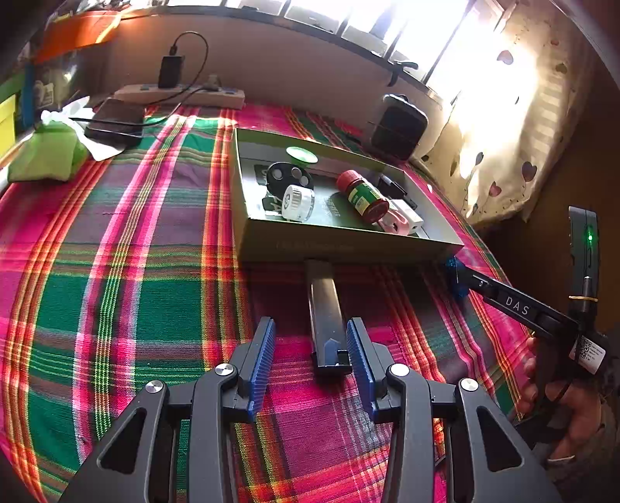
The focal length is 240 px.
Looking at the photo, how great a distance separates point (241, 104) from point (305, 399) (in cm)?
45.4

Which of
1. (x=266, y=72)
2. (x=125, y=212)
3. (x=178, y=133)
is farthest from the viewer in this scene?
(x=266, y=72)

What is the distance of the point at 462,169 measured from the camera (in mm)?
545

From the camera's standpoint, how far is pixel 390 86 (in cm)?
46.1

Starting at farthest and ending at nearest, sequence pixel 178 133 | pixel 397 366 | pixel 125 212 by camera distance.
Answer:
1. pixel 178 133
2. pixel 125 212
3. pixel 397 366

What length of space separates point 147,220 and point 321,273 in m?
0.132

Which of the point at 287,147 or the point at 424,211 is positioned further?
the point at 424,211

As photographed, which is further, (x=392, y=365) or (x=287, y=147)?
(x=287, y=147)

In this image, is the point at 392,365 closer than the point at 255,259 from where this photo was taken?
Yes

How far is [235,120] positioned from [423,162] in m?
0.513

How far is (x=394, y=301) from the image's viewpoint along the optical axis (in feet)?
0.601

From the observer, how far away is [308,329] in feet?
0.457

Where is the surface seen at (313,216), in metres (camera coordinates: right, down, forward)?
(0.004, -0.041, 0.210)

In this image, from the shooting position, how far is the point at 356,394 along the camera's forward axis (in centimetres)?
12.1

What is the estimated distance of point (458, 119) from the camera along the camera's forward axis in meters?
0.505

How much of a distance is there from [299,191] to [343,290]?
81 millimetres

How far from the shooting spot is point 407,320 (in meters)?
0.175

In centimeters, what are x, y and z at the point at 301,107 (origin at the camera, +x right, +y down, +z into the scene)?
(-1.8, -38.0, 49.5)

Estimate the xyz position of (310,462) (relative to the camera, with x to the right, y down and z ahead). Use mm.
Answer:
(1, 99, 88)

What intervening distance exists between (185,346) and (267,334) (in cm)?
4.6

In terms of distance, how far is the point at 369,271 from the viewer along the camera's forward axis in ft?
0.633

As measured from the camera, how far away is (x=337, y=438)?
0.100 meters

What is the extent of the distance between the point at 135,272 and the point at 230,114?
1.074 ft
